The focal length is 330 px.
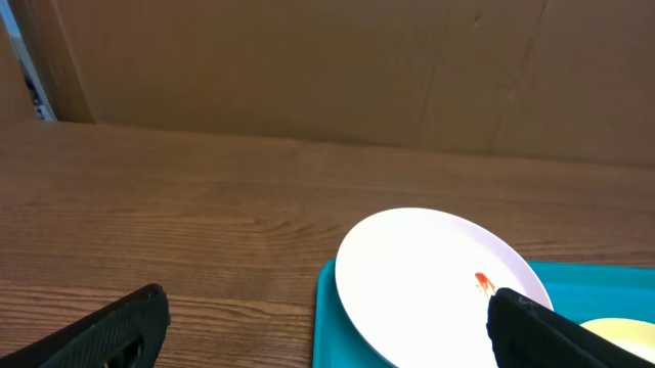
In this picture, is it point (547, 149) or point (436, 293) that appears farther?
point (547, 149)

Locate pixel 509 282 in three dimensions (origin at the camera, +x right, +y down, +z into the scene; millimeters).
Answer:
(167, 91, 306)

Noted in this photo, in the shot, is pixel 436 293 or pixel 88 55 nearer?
pixel 436 293

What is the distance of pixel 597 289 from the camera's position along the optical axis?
0.329 meters

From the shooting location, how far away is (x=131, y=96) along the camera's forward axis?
582mm

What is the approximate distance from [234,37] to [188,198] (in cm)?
27.3

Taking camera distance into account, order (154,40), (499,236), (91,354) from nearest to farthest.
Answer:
1. (91,354)
2. (499,236)
3. (154,40)

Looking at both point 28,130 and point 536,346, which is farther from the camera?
point 28,130

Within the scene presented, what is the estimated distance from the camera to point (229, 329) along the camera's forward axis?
10.57 inches

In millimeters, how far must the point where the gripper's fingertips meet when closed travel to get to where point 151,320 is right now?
47

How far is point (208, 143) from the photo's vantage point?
565 mm

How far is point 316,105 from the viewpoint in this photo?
58.0 centimetres

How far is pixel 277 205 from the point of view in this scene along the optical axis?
1.388 ft

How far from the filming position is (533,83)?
54.8cm

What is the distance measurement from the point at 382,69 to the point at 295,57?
0.468 ft

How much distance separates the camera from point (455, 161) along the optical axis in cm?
57.2

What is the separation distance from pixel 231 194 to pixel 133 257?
14.0 cm

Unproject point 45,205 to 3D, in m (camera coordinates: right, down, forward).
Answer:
(-0.335, 0.025, 0.389)

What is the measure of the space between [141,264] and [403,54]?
464 millimetres

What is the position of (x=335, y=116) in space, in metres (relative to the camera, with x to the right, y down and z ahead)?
(0.011, -0.122, 0.588)

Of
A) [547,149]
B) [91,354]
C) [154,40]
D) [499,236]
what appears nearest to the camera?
[91,354]

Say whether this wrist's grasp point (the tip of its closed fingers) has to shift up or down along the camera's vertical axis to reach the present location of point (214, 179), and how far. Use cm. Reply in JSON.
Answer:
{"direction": "up", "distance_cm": 4.1}

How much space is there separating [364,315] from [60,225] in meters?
0.343

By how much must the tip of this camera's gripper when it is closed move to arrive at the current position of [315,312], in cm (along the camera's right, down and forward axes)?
(-1.0, 7.8, 19.4)

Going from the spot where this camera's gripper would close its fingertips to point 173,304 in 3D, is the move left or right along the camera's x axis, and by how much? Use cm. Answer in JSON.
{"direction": "left", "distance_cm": 13.3}

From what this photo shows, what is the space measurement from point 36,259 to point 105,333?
0.345m

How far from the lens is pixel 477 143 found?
610 millimetres
